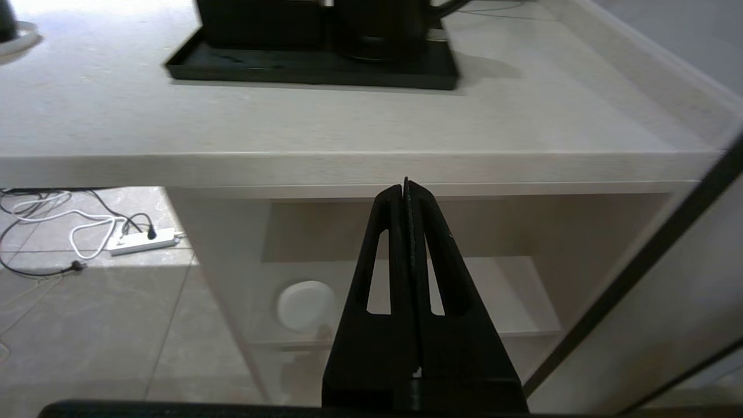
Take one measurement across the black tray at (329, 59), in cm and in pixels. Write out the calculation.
Physical size ~ 34.9 cm
Opposite edges: (174, 53), (455, 64)
Size in pixels = sqrt((455 - 174)**2 + (64 - 53)**2) = 281 px
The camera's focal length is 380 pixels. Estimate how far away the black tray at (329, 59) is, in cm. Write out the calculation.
Depth = focal length * physical size / size in pixels = 380 * 34.9 / 281 = 47.2 cm
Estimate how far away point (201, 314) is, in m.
1.184
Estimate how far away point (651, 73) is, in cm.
46.8
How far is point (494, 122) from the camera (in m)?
0.409
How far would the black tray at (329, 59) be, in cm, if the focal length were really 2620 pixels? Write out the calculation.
Depth = focal length * physical size / size in pixels = 2620 * 34.9 / 281 = 325.4 cm
